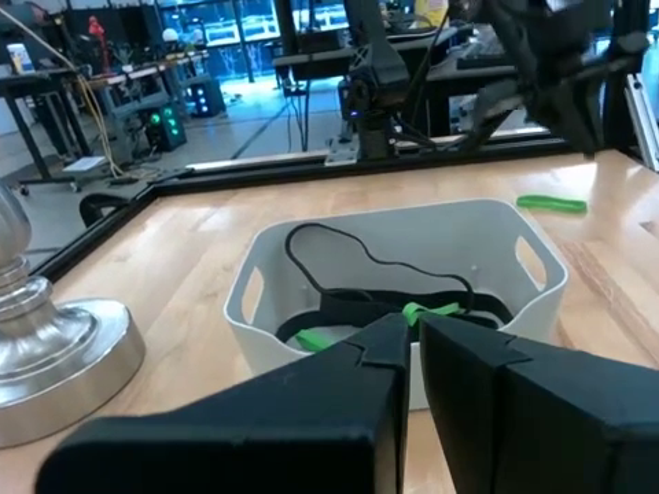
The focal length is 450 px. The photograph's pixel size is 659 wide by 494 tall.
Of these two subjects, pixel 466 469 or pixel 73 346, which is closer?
pixel 466 469

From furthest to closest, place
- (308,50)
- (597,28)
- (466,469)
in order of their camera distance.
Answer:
1. (308,50)
2. (597,28)
3. (466,469)

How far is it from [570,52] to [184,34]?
4.152 metres

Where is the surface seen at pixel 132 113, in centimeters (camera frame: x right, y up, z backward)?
(-154.5, 105.6, -364.6)

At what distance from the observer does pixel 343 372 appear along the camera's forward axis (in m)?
0.061

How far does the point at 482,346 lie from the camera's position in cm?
7.3

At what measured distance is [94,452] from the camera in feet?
0.126

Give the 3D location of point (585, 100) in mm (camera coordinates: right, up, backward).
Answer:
(246, 140, -406)

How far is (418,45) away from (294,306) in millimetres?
906

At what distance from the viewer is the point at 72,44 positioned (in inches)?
138.13

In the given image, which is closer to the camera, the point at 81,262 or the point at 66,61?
the point at 81,262

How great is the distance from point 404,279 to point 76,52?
402.5 centimetres

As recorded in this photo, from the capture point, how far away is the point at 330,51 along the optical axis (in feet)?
3.764

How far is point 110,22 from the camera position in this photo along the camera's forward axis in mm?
3615

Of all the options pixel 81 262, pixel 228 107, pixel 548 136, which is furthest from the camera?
pixel 228 107

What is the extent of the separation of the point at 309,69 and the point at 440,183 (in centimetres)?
71.7

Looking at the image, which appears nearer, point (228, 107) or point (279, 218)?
point (279, 218)

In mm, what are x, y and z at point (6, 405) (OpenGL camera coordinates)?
(-202, -100, -294)

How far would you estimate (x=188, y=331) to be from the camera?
0.382 m

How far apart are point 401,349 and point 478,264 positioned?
296 mm

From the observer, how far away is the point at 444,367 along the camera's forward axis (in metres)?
0.083

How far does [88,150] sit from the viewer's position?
365.2 centimetres

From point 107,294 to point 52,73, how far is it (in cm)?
372.1
